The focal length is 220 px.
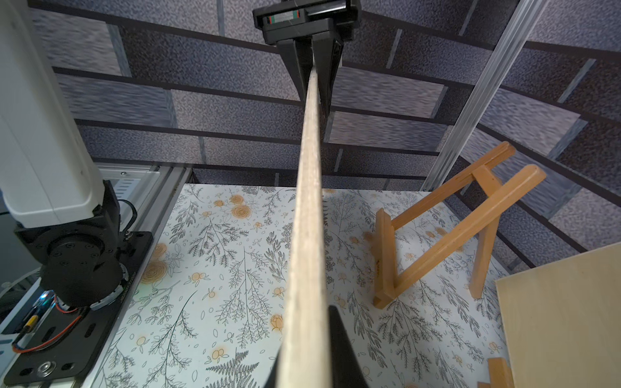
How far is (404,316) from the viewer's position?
358 millimetres

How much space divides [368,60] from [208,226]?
0.47 metres

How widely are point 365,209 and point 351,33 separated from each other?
1.290 feet

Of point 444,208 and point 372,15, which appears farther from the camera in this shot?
point 444,208

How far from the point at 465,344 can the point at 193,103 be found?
65.4cm

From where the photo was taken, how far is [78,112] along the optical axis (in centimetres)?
44.1

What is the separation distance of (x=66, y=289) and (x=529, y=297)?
60.5cm

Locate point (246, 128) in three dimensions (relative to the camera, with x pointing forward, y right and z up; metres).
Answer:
(0.519, -0.160, 0.149)

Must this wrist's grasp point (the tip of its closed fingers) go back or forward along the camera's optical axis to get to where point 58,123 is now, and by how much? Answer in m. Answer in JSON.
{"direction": "forward", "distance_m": 0.087}

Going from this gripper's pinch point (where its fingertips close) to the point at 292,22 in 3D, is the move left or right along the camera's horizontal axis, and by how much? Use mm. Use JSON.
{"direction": "left", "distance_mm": 21}

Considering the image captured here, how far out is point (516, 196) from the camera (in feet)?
0.85

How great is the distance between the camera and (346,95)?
51.6 cm

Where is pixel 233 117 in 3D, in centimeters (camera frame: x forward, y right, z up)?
(49.8, -18.5, 16.7)

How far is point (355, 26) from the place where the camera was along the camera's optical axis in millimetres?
224

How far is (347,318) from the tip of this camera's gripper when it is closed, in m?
0.28

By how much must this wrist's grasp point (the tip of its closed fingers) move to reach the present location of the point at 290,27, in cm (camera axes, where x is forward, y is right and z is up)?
(11.6, -2.3, 20.3)

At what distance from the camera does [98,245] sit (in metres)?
0.24

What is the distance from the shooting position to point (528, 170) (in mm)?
254

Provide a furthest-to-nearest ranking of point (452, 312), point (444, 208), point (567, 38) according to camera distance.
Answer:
point (444, 208)
point (567, 38)
point (452, 312)

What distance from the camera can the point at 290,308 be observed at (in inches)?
2.51

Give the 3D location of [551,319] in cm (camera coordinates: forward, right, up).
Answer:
(28.5, 31.3, -15.3)

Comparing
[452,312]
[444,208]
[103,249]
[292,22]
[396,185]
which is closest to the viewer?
[292,22]

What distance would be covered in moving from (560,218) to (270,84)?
2.133 feet

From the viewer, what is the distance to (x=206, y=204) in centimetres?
46.4

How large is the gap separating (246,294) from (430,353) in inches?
11.29

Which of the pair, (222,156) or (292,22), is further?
(222,156)
